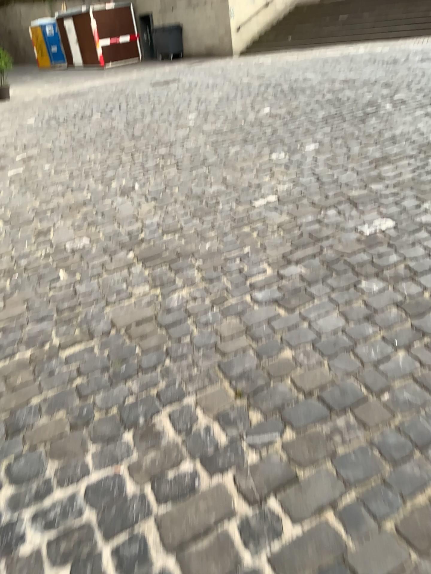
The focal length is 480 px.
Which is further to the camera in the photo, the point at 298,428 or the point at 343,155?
the point at 343,155

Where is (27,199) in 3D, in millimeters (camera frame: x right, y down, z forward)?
(-1789, -811, 4531)

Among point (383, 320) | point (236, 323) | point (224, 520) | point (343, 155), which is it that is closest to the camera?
point (224, 520)

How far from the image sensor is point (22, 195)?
468cm

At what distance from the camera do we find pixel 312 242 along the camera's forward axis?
2.92 meters

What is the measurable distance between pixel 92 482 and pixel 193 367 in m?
0.62

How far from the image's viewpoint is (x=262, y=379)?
77.3 inches

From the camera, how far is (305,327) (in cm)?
221

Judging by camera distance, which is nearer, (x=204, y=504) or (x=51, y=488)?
(x=204, y=504)

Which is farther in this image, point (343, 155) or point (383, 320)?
point (343, 155)

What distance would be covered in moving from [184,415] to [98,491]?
0.41 meters

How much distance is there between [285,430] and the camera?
171 centimetres

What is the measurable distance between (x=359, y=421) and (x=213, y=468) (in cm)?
54

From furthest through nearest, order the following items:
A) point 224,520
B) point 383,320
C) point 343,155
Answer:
point 343,155
point 383,320
point 224,520

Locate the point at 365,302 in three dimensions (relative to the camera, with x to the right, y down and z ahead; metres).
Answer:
(0.71, 0.08, 2.29)

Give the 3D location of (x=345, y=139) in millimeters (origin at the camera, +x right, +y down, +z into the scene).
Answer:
(1287, -1457, 4773)

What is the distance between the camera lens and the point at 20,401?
2080 millimetres

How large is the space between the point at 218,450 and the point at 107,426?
0.47 metres

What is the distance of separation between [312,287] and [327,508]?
1.25 meters

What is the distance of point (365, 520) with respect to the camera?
54.5 inches

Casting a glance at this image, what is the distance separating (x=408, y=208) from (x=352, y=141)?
179cm

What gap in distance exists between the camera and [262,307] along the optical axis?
240 cm

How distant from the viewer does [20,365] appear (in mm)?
2289
